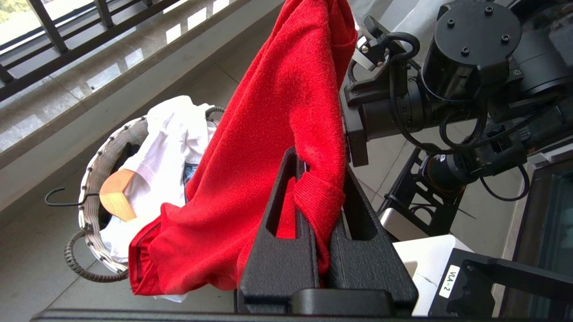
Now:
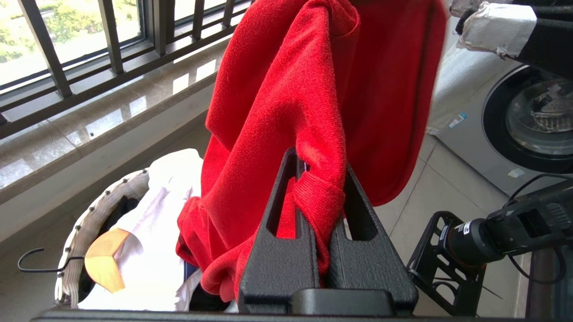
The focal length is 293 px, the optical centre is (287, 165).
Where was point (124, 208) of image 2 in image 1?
[129, 153]
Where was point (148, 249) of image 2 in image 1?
[154, 187]
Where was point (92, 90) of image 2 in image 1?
[86, 44]
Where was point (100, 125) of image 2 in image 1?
[99, 79]
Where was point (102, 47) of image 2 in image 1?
[89, 2]
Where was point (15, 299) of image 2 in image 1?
[52, 237]
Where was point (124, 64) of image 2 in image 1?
[113, 17]
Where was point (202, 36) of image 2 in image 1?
out of view
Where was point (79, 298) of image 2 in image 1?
[99, 228]
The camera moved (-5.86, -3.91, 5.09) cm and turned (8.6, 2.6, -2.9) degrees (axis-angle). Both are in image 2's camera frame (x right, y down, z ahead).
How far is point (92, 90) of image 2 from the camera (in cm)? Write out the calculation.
Match in image 1: (86, 44)
Lens distortion: small
Corrected for the turn = (86, 44) rotated by (-8.6, -2.6, 2.9) degrees = (82, 80)
Shift in x = 82 − 92 = -10 px
Pixels from centre = 82 − 287 = -205 px
Depth = (focal length × move right − pixels from centre × move ahead) ÷ shift = (293 × (-5.86) − (-205) × 5.09) ÷ (-10) = (-1716.98 − (-1043.45)) ÷ (-10) = -673.53 ÷ (-10) = 67.4 cm
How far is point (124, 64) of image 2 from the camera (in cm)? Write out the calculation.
Match in image 1: (113, 17)
Lens distortion: small
Corrected for the turn = (113, 17) rotated by (-8.6, -2.6, 2.9) degrees = (113, 57)
Shift in x = 113 − 124 = -11 px
Pixels from centre = 113 − 287 = -174 px
Depth = (focal length × move right − pixels from centre × move ahead) ÷ shift = (293 × (-5.86) − (-174) × 5.09) ÷ (-11) = (-1716.98 − (-885.66)) ÷ (-11) = -831.32 ÷ (-11) = 75.6 cm
